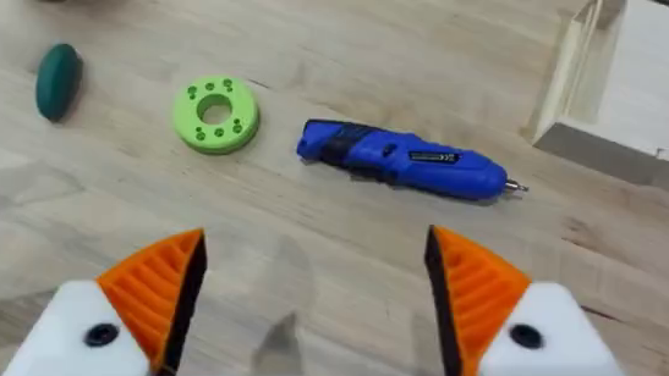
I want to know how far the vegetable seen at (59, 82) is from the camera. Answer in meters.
around 0.478 meters
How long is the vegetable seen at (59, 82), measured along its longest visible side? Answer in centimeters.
around 8.8 centimeters
